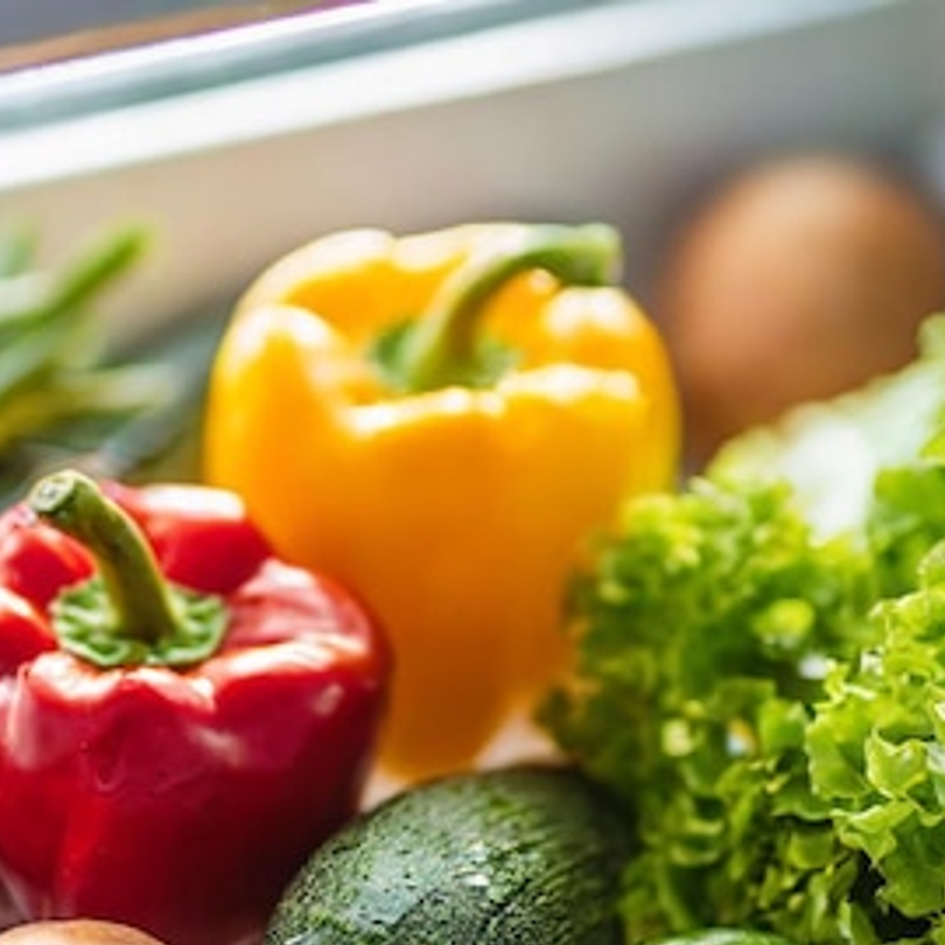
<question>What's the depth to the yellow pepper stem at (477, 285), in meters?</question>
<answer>about 0.720 meters</answer>
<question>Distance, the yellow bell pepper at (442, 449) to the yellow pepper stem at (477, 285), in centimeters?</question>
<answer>about 3.2 centimeters</answer>
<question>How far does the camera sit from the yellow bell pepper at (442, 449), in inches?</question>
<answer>about 28.1 inches</answer>
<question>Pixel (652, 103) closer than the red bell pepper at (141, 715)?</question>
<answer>no</answer>
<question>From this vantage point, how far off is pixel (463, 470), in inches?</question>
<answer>about 28.2 inches</answer>
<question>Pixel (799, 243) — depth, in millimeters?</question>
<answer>about 806 millimeters</answer>
